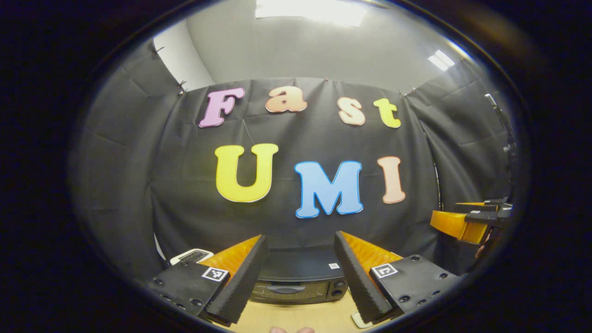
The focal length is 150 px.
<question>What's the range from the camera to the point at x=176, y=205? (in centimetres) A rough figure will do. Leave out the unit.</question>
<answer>63</answer>
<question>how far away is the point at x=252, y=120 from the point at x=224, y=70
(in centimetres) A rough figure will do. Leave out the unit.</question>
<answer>226</answer>
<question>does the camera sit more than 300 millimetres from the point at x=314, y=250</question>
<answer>Yes</answer>
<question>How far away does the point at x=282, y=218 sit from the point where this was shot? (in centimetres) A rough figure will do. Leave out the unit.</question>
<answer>70</answer>
